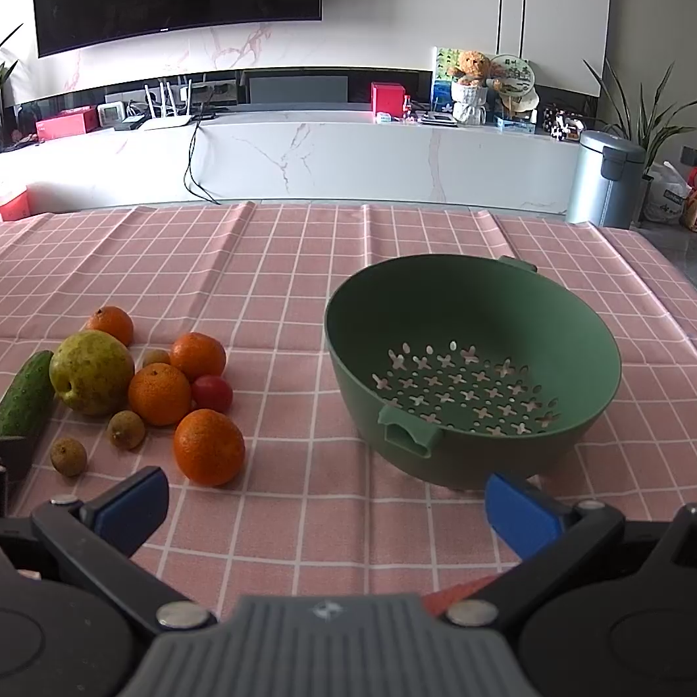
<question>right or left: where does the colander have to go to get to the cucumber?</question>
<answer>left</answer>
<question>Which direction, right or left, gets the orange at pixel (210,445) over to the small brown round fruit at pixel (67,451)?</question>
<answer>left</answer>
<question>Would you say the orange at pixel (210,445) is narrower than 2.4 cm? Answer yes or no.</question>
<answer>no</answer>
